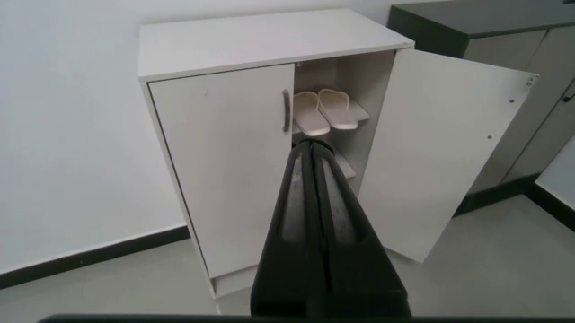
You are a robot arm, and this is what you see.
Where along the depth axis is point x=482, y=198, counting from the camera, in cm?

134 centimetres

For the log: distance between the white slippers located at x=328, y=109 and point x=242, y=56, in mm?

333 millimetres

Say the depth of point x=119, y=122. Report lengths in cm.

82 centimetres

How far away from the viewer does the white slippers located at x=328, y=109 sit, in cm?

80 centimetres

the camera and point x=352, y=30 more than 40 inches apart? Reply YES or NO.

NO

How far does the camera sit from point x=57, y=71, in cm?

69 centimetres

